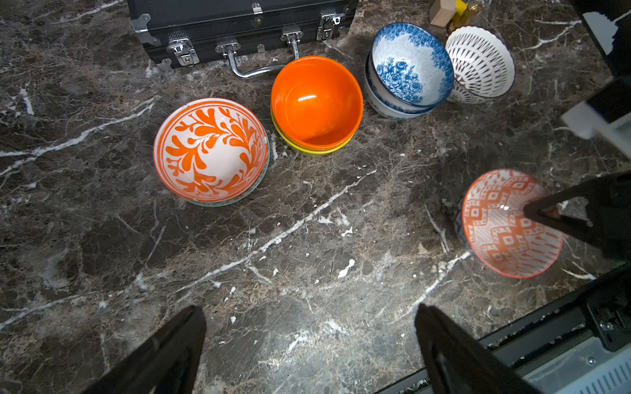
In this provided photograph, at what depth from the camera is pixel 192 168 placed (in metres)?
0.261

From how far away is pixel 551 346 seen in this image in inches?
11.96

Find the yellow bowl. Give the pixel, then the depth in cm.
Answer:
(306, 151), 26.3 cm

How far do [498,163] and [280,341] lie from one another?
409 millimetres

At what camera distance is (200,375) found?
0.811 feet

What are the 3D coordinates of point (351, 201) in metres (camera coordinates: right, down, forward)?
(0.058, 0.013, 0.311)

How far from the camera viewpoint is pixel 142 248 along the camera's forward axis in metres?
0.267

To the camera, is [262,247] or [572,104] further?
[572,104]

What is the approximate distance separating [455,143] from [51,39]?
1.989 feet

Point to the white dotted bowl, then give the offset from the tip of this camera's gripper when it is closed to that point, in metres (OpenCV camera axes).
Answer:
(481, 64), offset (0.271, -0.238, 0.253)

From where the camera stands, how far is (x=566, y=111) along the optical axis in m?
0.390

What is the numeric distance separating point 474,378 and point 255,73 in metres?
0.362

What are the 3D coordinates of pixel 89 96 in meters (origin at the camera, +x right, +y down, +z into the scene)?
(-0.296, -0.119, 0.296)

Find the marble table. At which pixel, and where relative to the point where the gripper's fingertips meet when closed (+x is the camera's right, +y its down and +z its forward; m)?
(103, 238), offset (-0.247, 0.003, 0.168)

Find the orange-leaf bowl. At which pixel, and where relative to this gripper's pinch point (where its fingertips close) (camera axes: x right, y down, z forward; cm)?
[209, 149], offset (-12.4, -9.8, 17.9)

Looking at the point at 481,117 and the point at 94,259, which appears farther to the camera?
the point at 481,117

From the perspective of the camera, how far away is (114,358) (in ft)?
0.790

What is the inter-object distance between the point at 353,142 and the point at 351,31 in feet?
0.620

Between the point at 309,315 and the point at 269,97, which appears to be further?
the point at 269,97

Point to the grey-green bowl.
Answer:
(221, 204)

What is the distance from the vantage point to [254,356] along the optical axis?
10.13 inches

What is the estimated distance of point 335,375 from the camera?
10.37 inches

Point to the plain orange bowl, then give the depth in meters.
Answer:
(316,103), 0.300 meters
